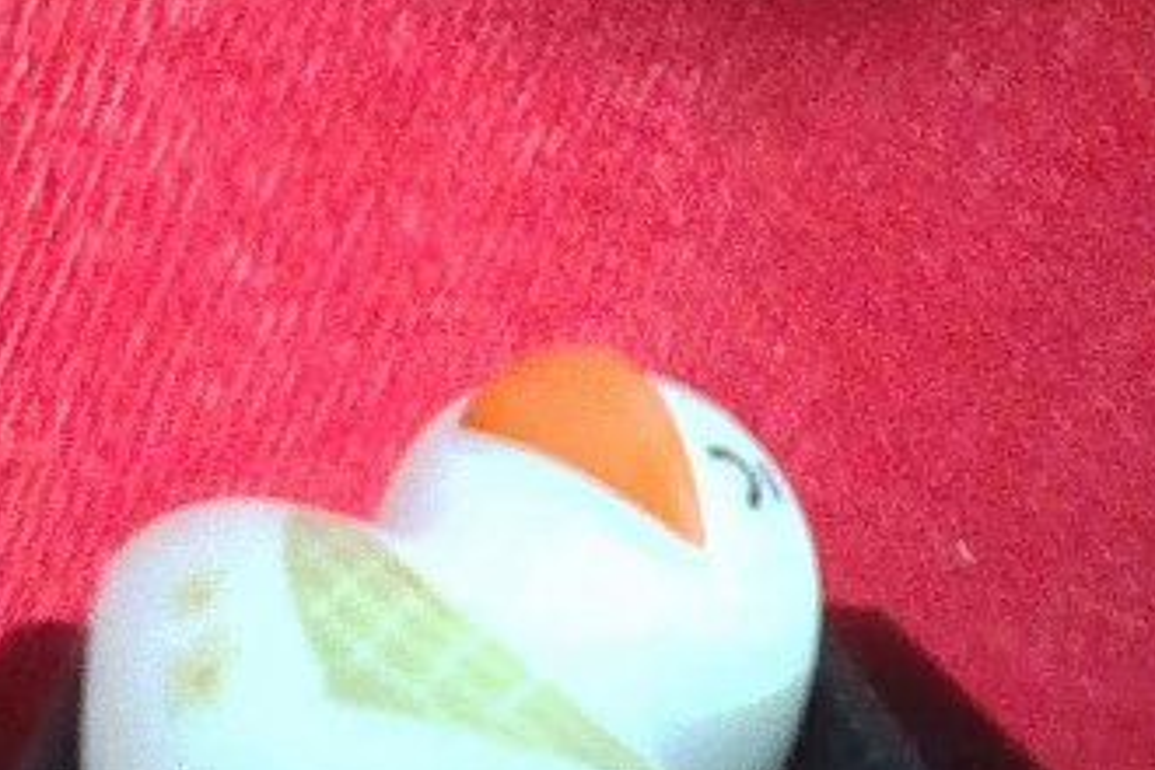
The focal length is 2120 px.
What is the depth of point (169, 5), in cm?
19.6
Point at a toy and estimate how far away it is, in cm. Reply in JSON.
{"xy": [421, 764], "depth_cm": 9.2}
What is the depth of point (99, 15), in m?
0.196
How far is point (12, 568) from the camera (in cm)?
22.3
